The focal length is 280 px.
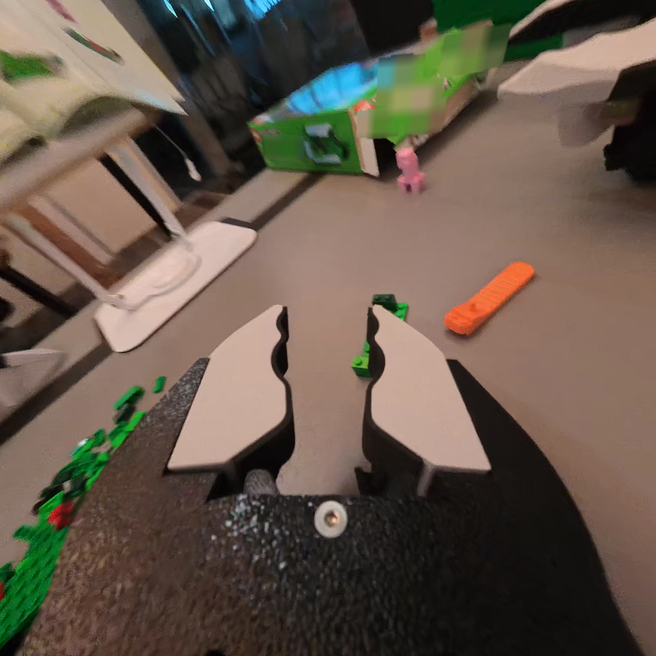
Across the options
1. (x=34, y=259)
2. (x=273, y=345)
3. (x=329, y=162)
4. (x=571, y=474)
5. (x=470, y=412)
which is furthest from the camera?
(x=34, y=259)

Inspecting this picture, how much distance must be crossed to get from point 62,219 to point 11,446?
11.447 feet

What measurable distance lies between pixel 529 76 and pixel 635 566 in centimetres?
23.5

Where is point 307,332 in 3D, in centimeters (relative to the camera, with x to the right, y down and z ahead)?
(-1.7, 0.4, 23.1)

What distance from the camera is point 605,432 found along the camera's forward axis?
0.406 feet

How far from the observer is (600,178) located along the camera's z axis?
219 millimetres

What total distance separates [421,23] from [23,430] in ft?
5.516

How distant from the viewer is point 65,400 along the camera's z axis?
295mm

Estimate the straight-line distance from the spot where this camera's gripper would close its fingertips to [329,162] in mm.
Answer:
346

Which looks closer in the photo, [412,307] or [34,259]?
[412,307]

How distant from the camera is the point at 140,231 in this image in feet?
10.368

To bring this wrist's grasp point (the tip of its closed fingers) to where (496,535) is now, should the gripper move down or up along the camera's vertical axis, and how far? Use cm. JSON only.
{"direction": "down", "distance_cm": 4.5}

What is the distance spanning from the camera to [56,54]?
0.757 feet

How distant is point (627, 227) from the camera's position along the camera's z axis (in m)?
0.184

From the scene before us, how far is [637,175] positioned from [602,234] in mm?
69

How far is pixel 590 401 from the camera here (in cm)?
13.3

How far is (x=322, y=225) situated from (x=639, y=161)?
25.6cm

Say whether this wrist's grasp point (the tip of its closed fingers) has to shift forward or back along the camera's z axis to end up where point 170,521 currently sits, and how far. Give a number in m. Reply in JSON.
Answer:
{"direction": "back", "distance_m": 0.092}

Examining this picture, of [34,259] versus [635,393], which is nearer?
[635,393]

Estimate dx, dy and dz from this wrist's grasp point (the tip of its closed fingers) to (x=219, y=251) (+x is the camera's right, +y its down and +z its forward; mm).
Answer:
(-152, -97, 238)

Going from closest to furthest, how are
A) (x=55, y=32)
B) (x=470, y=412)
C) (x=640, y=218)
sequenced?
(x=470, y=412) → (x=640, y=218) → (x=55, y=32)

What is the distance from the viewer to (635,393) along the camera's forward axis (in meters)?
0.129

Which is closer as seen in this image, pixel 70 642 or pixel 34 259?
pixel 70 642

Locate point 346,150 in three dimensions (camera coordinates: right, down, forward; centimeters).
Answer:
(2.5, -23.3, 36.0)

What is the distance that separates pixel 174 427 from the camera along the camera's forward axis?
0.229 feet

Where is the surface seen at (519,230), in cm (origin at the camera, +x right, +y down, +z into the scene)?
(15.0, -7.6, 21.5)
